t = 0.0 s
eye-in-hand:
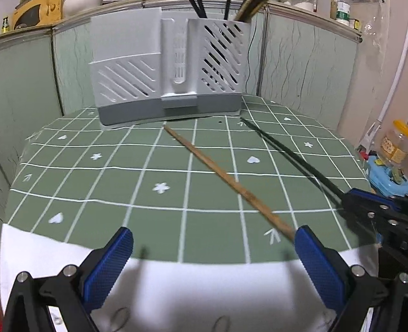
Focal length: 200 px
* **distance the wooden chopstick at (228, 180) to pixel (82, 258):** 15 centimetres
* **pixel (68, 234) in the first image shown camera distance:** 13 centimetres
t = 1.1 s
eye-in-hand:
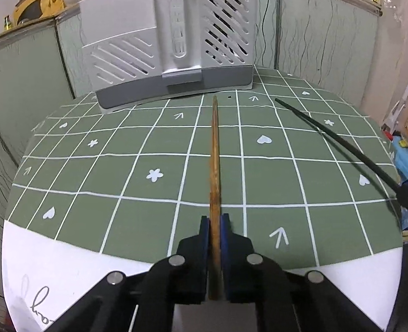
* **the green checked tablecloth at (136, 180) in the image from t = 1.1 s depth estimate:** 16 centimetres
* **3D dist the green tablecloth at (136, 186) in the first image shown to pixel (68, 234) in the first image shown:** 8 centimetres
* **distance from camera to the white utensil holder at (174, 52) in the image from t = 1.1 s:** 23 centimetres
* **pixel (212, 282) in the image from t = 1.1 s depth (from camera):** 10 centimetres
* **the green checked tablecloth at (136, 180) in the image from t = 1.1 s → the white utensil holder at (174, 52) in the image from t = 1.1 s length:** 18 centimetres
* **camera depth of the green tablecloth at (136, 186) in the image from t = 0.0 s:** 18 centimetres
